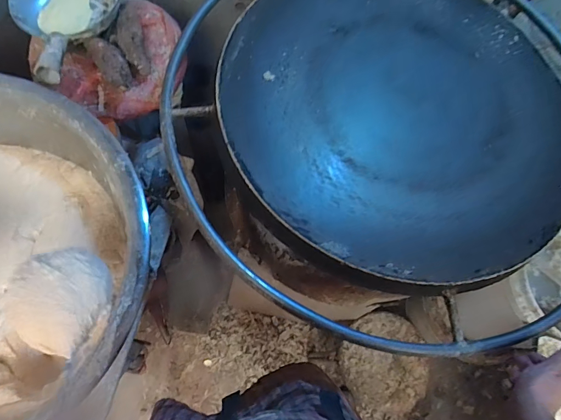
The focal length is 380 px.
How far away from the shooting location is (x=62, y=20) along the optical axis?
0.79 meters

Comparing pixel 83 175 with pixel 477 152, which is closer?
pixel 477 152

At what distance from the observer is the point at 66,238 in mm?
654

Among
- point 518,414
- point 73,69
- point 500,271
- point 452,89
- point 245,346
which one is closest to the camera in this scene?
point 518,414

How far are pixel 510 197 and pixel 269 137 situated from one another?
1.262 ft

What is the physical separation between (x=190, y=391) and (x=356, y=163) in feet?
3.27

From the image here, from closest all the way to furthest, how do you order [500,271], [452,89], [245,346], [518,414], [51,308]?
[51,308], [518,414], [500,271], [452,89], [245,346]

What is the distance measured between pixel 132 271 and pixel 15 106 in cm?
37.7

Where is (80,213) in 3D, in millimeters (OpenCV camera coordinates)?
(-360, 6, 666)

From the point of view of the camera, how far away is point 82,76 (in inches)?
30.15

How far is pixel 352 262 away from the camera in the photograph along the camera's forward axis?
1.823 ft

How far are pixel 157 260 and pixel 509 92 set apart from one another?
72.3 centimetres

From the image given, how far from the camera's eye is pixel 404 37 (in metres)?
0.72

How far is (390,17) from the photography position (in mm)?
740

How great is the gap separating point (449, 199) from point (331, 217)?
0.603ft

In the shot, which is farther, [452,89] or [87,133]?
[452,89]

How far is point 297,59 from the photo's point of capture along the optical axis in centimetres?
67.3

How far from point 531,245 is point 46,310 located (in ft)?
2.25

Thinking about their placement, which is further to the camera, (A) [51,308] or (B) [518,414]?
(B) [518,414]

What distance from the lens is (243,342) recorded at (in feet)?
4.26

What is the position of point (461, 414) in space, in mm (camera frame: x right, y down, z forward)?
(637, 730, 1364)

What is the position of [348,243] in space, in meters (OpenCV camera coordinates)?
(0.098, 0.051, 0.565)

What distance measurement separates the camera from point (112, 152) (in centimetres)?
60.2
